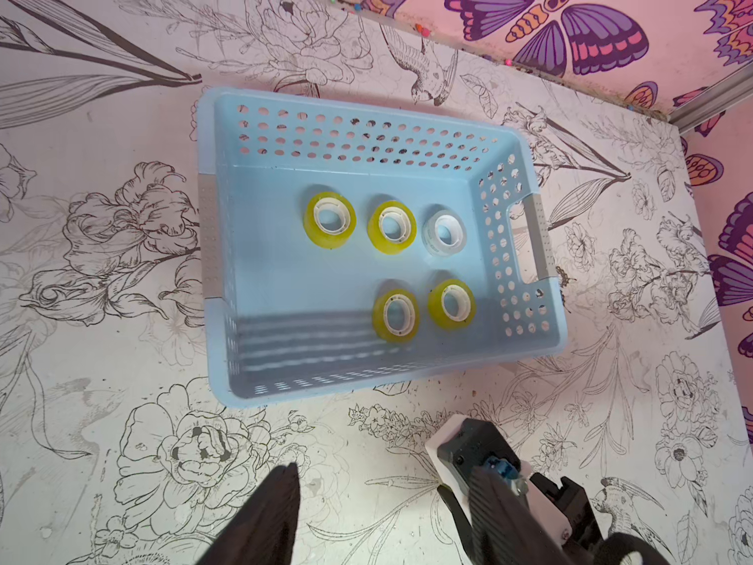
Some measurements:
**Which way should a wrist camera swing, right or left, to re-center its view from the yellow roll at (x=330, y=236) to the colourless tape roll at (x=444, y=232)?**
right

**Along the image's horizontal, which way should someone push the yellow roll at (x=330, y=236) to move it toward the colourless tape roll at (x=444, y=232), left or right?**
right

